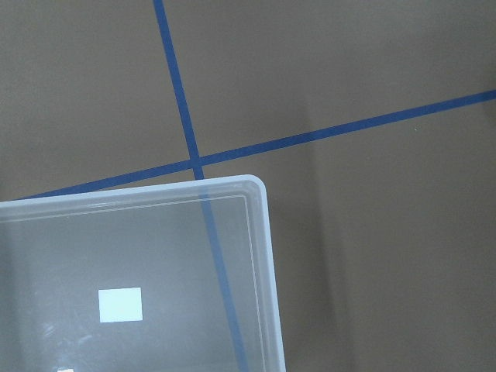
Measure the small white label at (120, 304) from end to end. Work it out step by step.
True size ≈ 4.4 cm
Opposite edges: (99, 306), (141, 303)
Apparent size = √((141 − 99)² + (306 − 303)²) = 42 px
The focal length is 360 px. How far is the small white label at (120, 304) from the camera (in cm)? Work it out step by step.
Depth = focal length × true size / apparent size = 360 × 4.4 / 42 = 37.7 cm
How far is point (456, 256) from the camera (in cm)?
38.8
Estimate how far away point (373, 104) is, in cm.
38.9
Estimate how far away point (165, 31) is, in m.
0.386
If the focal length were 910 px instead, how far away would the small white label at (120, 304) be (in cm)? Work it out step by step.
Depth = focal length × true size / apparent size = 910 × 4.4 / 42 = 95.3 cm
